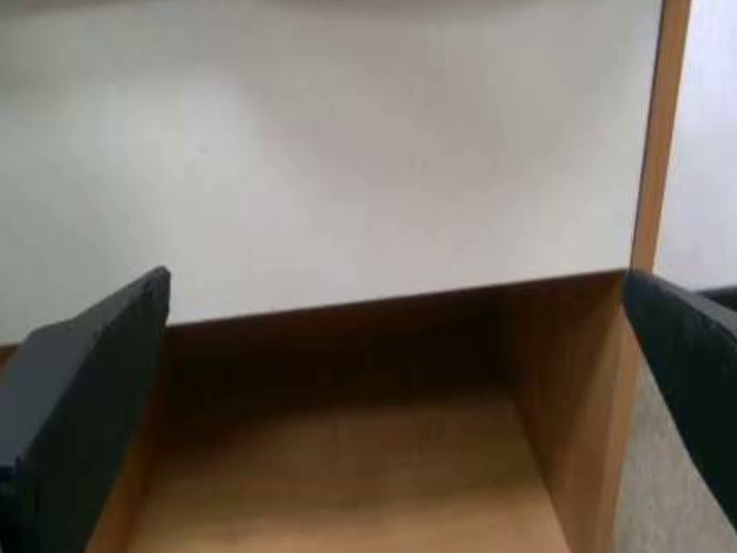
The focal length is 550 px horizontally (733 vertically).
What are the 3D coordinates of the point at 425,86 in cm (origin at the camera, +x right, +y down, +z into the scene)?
(2.6, -6.7, 25.8)

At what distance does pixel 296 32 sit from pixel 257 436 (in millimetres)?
383

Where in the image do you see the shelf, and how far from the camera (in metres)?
[335, 507], 0.494 metres

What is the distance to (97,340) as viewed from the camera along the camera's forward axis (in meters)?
0.09

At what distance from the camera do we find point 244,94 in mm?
253

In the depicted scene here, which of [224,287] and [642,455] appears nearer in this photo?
[224,287]

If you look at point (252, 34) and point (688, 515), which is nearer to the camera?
point (252, 34)

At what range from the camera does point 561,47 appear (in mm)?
257

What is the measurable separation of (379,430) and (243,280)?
30.3 cm

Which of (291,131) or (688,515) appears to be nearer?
(291,131)

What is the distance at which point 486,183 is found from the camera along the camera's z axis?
0.28 metres

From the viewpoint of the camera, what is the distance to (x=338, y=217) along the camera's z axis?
279 mm

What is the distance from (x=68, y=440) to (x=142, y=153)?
19.7 centimetres

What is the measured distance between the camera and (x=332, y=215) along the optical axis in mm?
278

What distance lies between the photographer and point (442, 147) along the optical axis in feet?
0.89

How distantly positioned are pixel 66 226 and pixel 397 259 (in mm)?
170

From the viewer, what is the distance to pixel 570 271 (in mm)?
302

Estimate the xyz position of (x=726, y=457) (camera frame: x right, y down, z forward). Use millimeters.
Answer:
(58, 22, 90)
